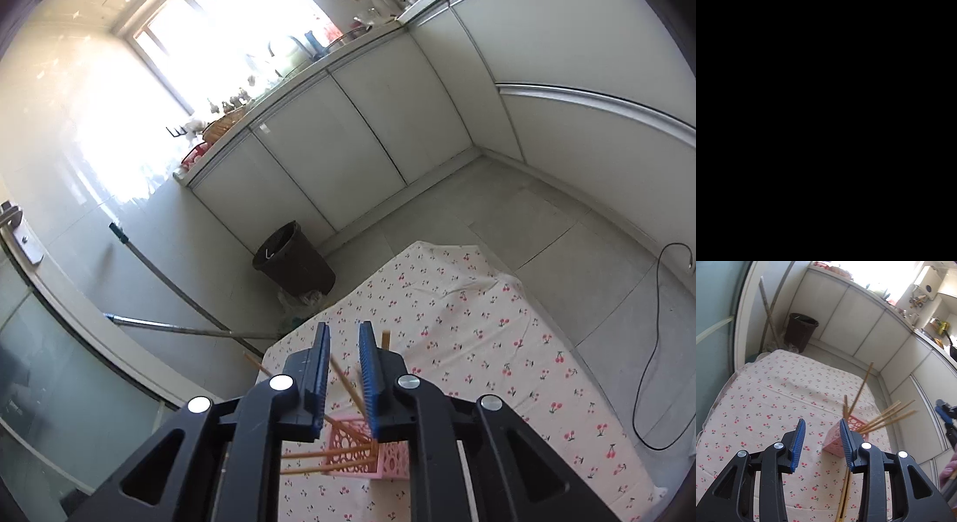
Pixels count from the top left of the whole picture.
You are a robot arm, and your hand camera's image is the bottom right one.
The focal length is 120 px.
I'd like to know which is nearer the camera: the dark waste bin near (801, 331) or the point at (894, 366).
The dark waste bin near (801, 331).
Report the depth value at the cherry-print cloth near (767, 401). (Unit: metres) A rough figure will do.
Approximately 0.33 m.
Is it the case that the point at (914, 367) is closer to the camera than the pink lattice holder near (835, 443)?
No.
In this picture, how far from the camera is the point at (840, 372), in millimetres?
Approximately 597 mm.
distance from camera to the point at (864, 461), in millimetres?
Approximately 67 mm.
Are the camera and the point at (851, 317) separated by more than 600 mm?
Yes.
